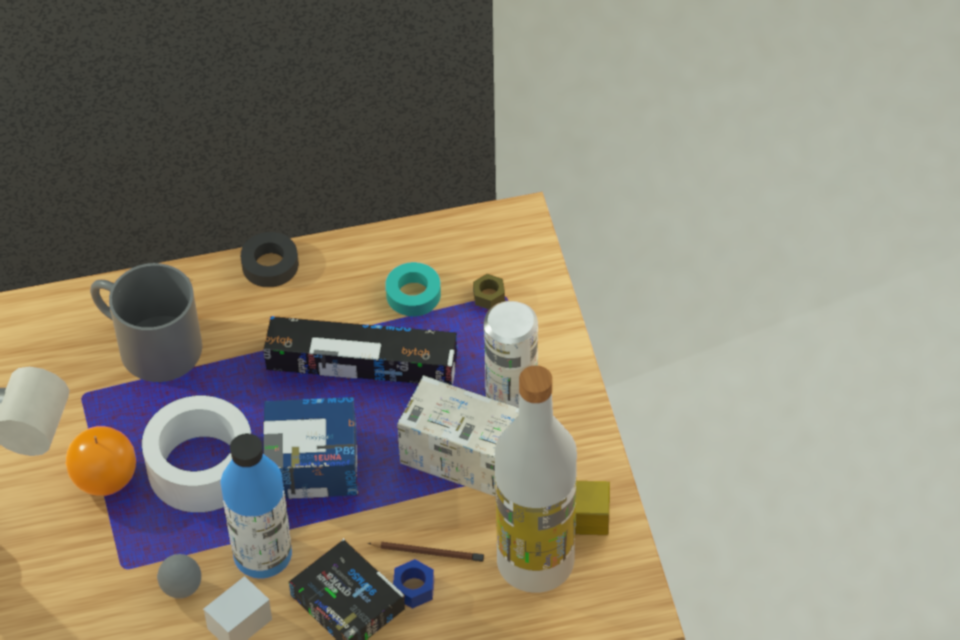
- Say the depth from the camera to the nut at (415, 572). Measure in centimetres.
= 250
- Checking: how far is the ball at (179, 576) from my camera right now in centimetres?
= 247
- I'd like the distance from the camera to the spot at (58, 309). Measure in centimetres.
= 272
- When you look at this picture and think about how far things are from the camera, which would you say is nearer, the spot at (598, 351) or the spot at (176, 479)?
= spot at (176, 479)
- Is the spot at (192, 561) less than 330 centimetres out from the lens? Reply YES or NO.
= YES
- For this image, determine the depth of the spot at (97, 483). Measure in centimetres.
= 254
